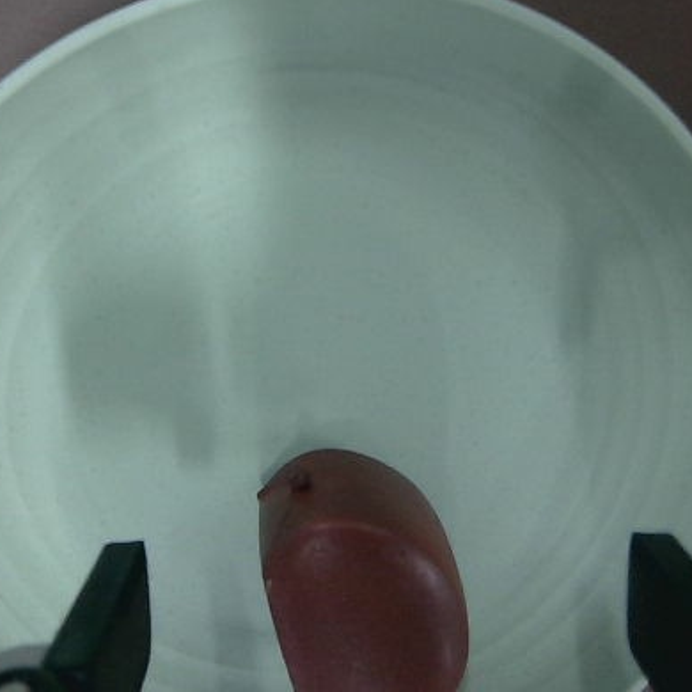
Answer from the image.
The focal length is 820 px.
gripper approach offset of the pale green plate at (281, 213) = 2.9 centimeters
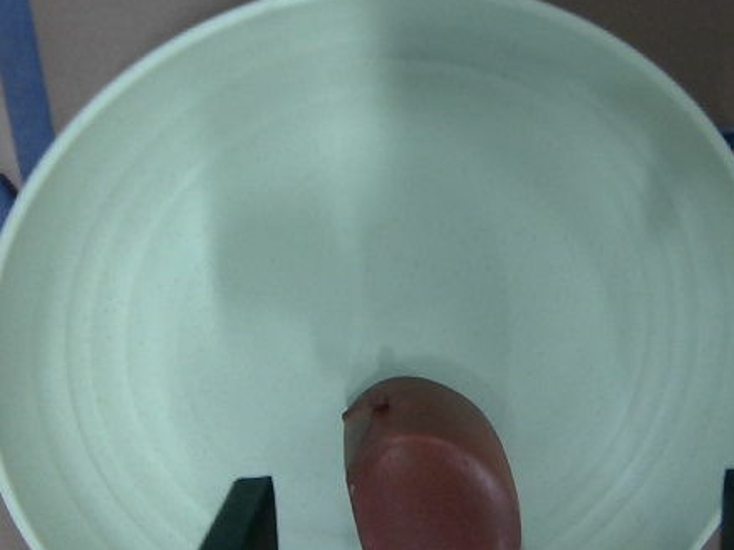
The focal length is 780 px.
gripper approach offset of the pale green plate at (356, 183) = 4.9 centimeters
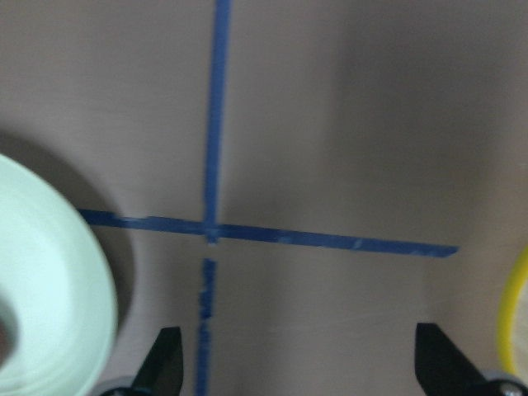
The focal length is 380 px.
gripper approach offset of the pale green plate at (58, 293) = 9.5 centimeters
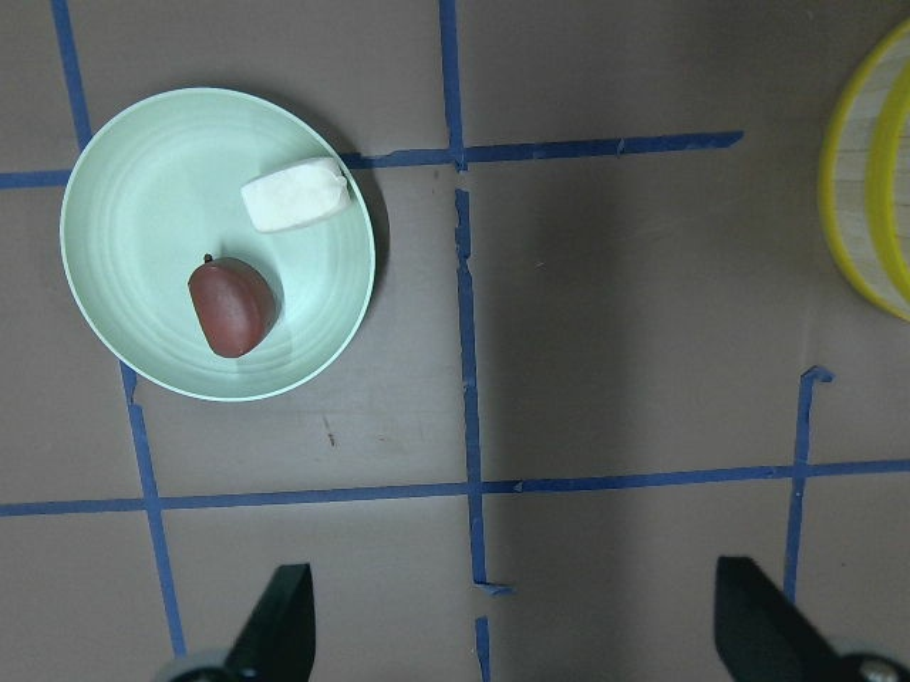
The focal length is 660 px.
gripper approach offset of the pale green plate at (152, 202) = 28.6 centimeters
